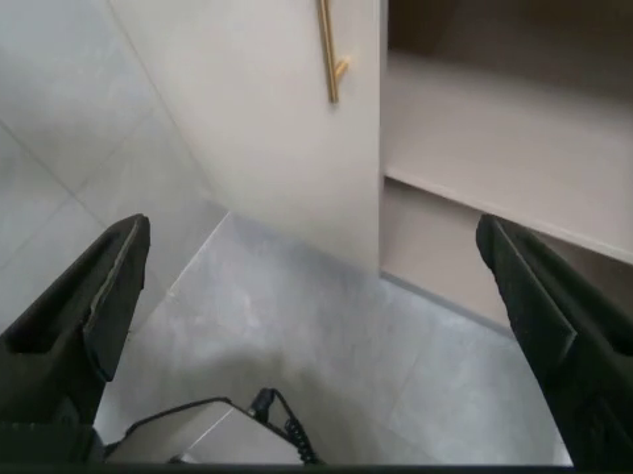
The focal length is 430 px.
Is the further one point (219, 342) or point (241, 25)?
point (219, 342)

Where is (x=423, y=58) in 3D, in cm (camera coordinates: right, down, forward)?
(16.7, -28.0, 68.9)

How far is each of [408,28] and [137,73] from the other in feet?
1.49

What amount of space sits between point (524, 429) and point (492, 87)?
0.56 m

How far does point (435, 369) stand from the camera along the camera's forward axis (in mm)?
815

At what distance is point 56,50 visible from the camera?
59.6 centimetres

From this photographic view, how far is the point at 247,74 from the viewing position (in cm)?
56.7

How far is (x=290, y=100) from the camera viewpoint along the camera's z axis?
565 mm

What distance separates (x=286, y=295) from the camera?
912 millimetres

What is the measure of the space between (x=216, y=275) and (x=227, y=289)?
1.65 inches

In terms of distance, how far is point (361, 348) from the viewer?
2.778 ft

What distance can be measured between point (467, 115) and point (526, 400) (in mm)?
505

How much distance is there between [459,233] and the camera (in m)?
0.86

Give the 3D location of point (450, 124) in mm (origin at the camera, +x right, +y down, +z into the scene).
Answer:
(189, -161, 630)

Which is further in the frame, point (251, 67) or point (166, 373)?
point (166, 373)

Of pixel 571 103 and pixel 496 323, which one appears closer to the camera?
pixel 571 103

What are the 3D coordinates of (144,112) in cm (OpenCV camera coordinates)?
(-30.3, -22.0, 73.9)

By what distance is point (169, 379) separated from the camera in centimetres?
92.0

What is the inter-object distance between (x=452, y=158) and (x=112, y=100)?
0.54 m

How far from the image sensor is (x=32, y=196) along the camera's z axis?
2.093 ft

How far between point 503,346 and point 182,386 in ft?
2.12
